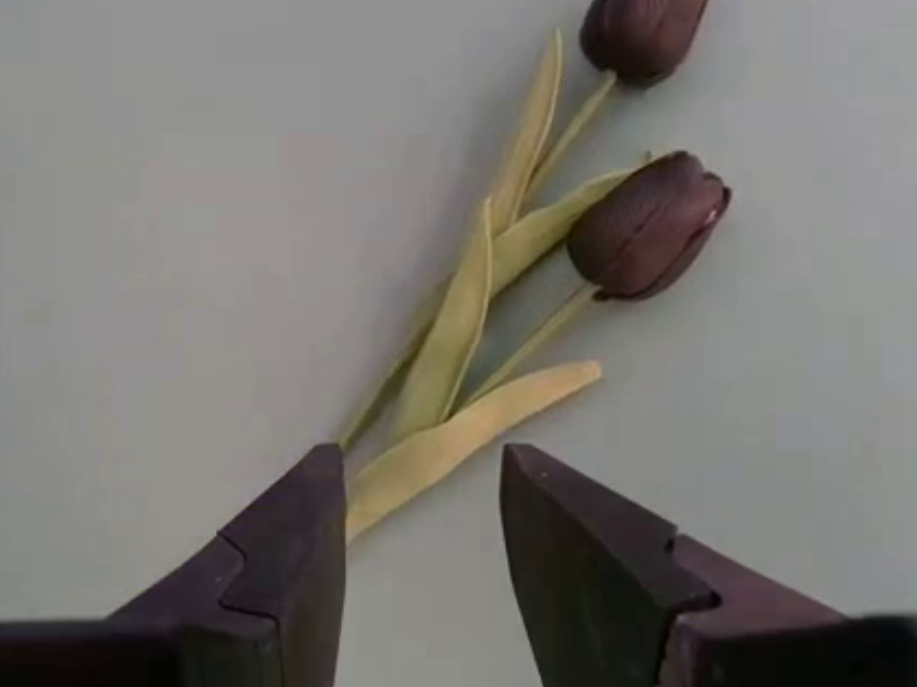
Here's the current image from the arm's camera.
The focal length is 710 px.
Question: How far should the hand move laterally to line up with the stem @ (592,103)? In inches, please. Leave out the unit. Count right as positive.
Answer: 2.3

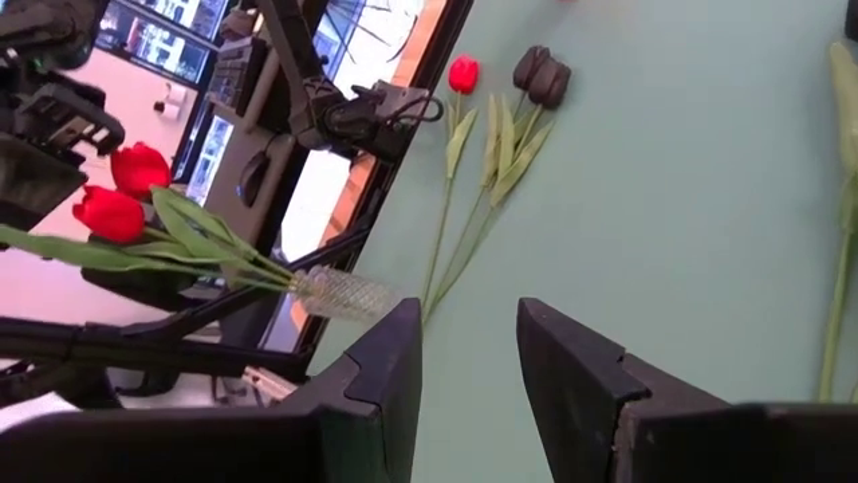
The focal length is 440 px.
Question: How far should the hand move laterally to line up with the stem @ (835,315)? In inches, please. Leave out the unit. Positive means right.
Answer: 8.0

